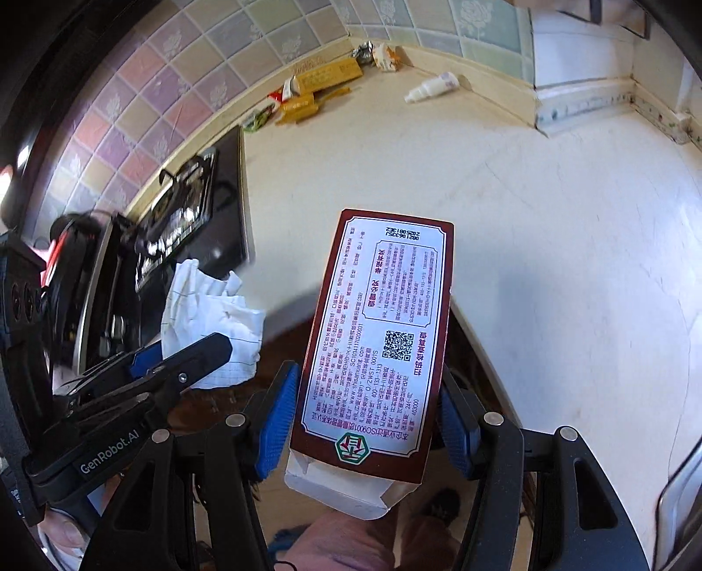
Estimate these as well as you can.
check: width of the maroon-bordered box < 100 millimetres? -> Yes.
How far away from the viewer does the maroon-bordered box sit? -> Approximately 95 millimetres.
